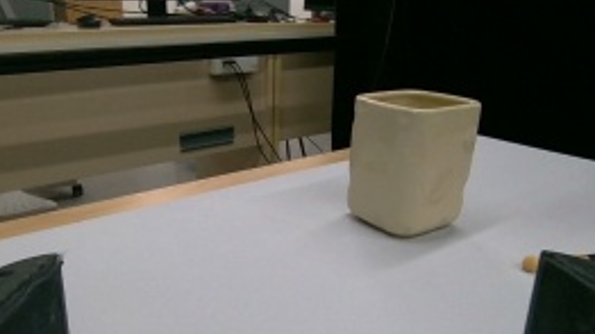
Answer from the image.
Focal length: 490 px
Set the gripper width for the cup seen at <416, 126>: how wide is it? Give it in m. 0.098
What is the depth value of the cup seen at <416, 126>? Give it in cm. 37.1
